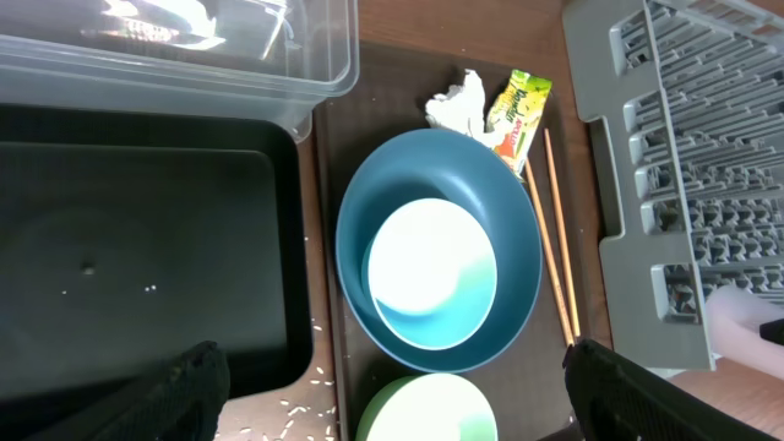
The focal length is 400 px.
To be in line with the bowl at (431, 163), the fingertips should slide 3.4 centimeters to the right.
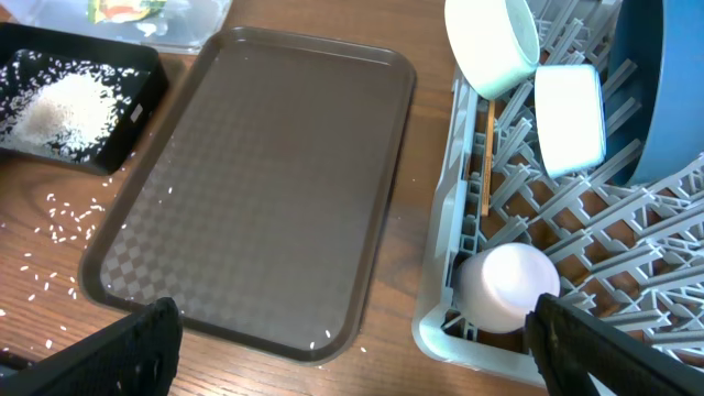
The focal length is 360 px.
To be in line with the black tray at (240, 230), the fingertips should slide 12.2 centimeters to the left.
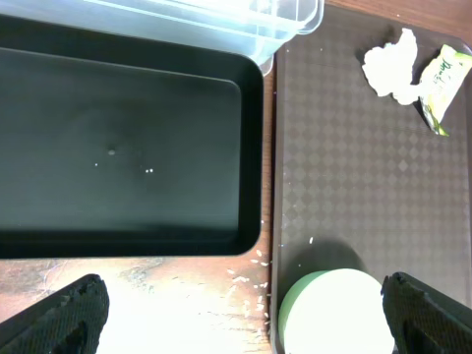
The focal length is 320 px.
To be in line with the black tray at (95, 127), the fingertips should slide 13.5 centimeters to the left.
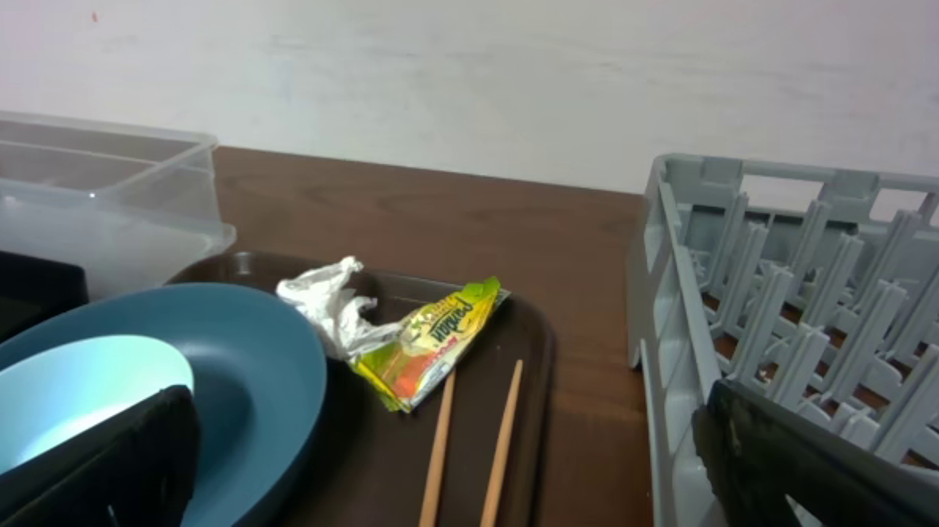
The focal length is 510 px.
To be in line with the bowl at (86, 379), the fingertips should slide 20.3 centimeters to the left.
